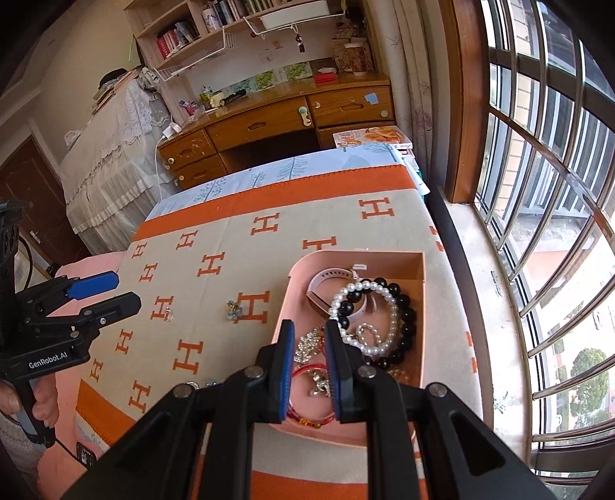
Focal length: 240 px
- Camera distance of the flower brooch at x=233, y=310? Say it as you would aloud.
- Eleven inches.
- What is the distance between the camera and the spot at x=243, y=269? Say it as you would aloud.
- Thirteen inches.
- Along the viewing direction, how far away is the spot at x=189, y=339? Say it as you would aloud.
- Eleven inches.
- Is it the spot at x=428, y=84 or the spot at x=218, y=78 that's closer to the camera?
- The spot at x=428, y=84.
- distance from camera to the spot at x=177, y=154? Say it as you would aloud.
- Thirty-nine inches.
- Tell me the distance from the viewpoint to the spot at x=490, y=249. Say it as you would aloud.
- Twenty-four inches.
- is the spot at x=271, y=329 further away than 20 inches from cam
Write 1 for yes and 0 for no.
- 0
